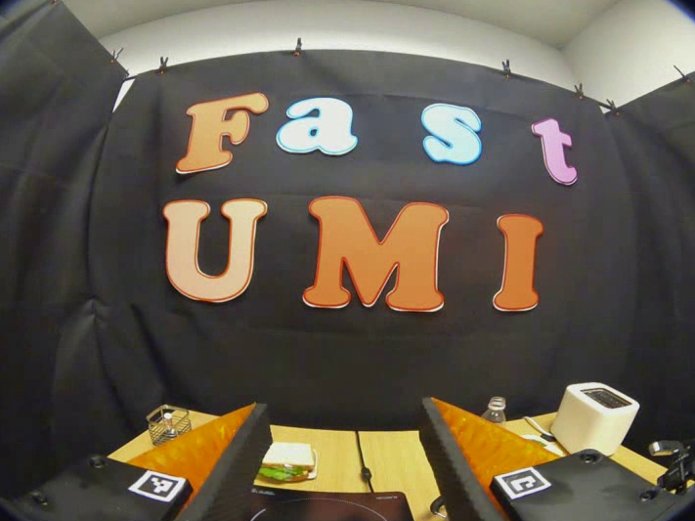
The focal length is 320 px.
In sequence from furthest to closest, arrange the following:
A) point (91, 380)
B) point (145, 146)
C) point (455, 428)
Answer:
point (145, 146)
point (91, 380)
point (455, 428)

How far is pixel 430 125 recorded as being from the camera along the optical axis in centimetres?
81.5

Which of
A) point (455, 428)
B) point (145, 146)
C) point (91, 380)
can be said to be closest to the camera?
point (455, 428)

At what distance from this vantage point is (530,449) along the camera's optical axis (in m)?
0.077

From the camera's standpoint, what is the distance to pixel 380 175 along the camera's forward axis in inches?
31.36

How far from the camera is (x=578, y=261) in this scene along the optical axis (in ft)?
2.479

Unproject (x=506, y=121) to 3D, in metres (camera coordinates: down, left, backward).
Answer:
(-0.500, -0.509, -0.808)

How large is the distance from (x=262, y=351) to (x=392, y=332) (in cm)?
34.4

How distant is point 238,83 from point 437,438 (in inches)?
46.71

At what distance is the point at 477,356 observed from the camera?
74.2 centimetres

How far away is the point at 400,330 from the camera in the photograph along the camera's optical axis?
760 millimetres

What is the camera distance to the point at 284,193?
0.795 m

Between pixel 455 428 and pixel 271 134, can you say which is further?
pixel 271 134

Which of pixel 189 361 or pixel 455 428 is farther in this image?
pixel 189 361

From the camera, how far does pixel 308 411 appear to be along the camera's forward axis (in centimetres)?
75.5

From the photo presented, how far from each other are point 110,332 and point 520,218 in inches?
48.84

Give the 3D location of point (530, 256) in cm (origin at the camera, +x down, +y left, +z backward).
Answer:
(-1.4, -50.3, -75.6)

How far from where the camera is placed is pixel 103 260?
0.728 meters

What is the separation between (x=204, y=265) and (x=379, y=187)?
1.711 ft

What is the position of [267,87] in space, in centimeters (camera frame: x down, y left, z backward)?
(-66.4, 26.3, -87.8)

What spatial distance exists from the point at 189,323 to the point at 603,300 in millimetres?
1260

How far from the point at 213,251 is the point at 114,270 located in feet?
1.125
